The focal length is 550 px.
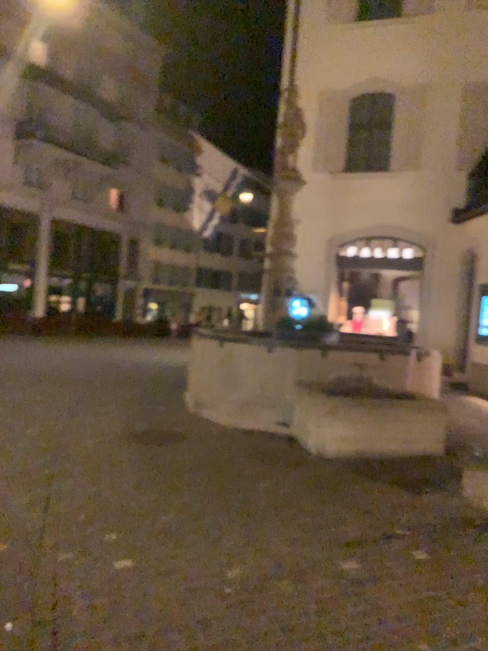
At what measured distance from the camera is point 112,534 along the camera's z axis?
142 inches

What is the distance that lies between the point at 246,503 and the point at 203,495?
36 cm

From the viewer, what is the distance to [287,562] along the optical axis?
3.32 meters

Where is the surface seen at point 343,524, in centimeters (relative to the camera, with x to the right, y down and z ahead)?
(72, 147, 393)

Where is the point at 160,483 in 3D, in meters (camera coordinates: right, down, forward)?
(-0.69, 1.37, 4.58)

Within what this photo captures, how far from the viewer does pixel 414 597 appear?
9.86 feet

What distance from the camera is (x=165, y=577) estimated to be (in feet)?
10.1

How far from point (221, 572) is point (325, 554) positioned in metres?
0.70

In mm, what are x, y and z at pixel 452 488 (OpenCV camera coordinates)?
(1814, 1471, 4766)

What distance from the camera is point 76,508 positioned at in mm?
3986

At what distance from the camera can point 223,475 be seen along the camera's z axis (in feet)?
15.9

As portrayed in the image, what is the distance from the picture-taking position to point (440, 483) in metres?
4.90

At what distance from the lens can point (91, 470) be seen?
186 inches

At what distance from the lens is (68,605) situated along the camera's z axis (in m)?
2.80
